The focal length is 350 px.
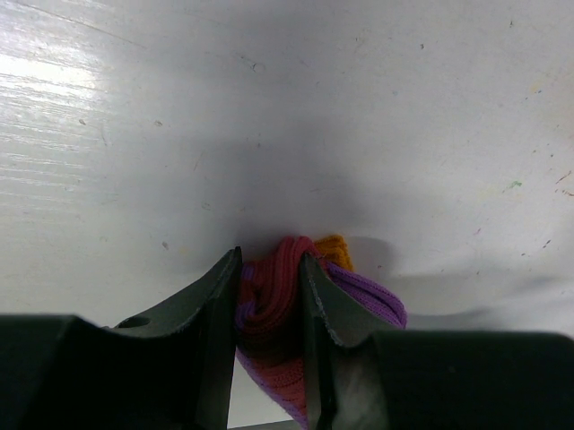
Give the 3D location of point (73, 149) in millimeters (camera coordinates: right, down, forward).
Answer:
(-68, -22, 111)

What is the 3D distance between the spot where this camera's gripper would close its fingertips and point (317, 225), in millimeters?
26

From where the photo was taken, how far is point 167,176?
0.411 feet

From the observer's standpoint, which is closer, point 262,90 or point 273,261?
point 262,90

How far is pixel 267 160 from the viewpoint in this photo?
0.132 m

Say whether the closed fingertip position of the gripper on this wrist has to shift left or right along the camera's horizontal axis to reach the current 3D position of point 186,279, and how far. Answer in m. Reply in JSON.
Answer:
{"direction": "left", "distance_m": 0.038}

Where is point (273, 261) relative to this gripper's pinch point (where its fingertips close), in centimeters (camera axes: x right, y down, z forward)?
(0.1, 0.1, 0.1)

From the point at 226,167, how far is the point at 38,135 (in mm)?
59

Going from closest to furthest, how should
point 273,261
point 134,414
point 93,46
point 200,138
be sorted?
point 134,414 < point 93,46 < point 200,138 < point 273,261

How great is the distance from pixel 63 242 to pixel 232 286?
0.232 feet

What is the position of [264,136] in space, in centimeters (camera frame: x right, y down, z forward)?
(-0.8, -2.9, 12.6)

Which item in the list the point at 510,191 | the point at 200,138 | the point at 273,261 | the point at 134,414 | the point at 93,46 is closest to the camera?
the point at 134,414

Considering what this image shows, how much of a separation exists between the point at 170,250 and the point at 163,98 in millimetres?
62

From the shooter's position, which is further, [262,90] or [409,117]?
[409,117]

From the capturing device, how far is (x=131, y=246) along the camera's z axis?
0.454 ft

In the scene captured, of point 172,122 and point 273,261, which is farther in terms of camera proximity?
point 273,261

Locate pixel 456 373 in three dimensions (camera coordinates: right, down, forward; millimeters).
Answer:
(15, 14, 31)

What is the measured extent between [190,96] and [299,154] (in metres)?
0.044

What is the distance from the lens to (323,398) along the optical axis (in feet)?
0.212

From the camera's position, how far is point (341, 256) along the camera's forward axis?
0.165 m

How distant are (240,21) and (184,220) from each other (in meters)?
0.074

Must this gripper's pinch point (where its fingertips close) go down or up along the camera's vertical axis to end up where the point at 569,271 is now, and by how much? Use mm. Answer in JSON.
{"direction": "down", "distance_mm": 21}

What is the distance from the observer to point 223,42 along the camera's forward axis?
0.105m

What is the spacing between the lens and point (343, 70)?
0.390 ft

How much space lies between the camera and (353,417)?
45mm

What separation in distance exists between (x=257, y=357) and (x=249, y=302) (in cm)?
2.1

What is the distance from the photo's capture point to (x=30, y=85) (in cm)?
9.8
